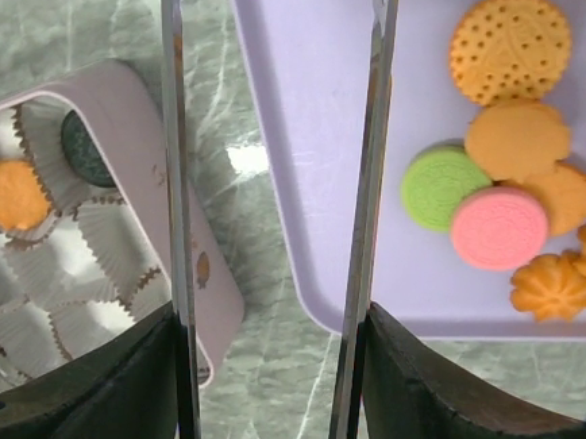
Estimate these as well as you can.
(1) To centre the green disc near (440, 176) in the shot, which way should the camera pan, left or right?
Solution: Right.
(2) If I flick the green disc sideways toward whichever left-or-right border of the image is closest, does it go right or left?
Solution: Right.
